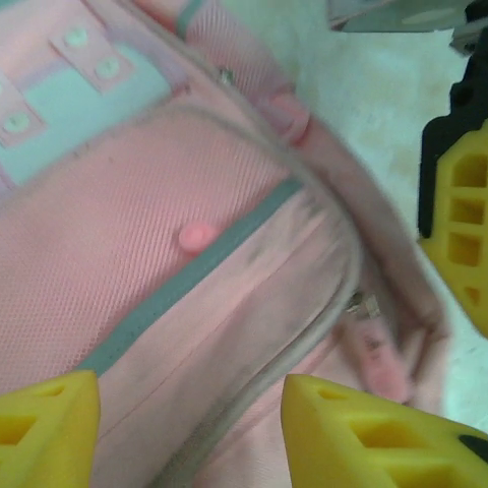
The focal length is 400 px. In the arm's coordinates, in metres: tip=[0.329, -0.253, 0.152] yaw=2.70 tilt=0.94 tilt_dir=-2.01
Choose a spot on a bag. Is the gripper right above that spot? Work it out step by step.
Bag: at (57, 141)
Spot straight below the gripper: (190, 417)
Gap right in the picture ≈ -0.071 m
Gap up in the picture ≈ 0.134 m
Picture right, in the arm's axes = (cos(yaw), sin(yaw)) = (cos(2.70), sin(2.70)) = (-0.904, 0.427)
Picture up, in the arm's axes = (-sin(yaw), cos(yaw)) = (-0.427, -0.904)
Move = gap right · picture right + gap up · picture up = -0.071 · (-0.904, 0.427) + 0.134 · (-0.427, -0.904) = (0.007, -0.151) m
New position = tip + move = (0.329, -0.253) + (0.007, -0.151) = (0.336, -0.404) m
Length of the move = √(0.007² + (-0.151)²) = 0.151 m
Lined up (within 0.02 m)? 0.151 ≥ 0.02, so no
